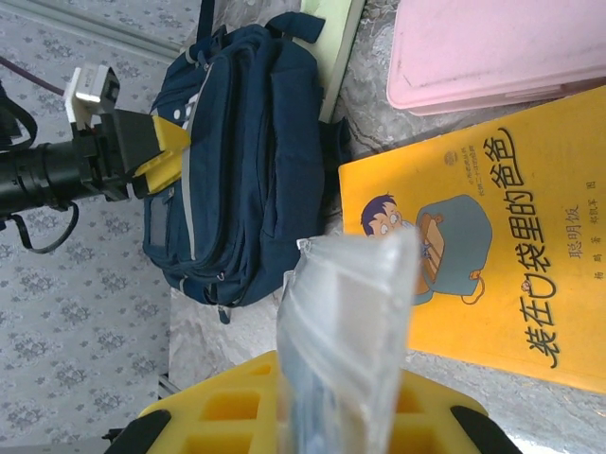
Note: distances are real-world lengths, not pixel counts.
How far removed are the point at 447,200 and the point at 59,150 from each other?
1.023 feet

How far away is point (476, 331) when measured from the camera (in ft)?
0.721

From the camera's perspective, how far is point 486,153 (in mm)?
219

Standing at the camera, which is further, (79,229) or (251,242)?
(79,229)

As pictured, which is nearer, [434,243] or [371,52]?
[434,243]

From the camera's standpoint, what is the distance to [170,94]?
48.4cm

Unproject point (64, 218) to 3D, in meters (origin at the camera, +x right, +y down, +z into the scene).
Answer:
(-0.464, -0.015, 0.708)

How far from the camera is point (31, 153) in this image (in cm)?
30.8

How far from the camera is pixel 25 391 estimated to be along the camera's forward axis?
2.118 ft

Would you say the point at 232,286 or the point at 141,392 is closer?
the point at 232,286

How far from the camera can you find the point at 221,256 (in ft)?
1.169

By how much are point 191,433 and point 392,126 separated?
28.5 centimetres

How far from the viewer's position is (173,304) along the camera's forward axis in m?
0.731

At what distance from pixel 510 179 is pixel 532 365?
0.332 ft

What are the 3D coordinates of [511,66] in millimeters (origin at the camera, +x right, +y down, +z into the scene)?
(112, -87, 199)

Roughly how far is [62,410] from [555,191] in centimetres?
83.4

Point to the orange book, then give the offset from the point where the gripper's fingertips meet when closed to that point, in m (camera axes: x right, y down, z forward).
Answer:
(492, 256), offset (0.108, -0.018, 0.121)

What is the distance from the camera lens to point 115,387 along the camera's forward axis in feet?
2.394
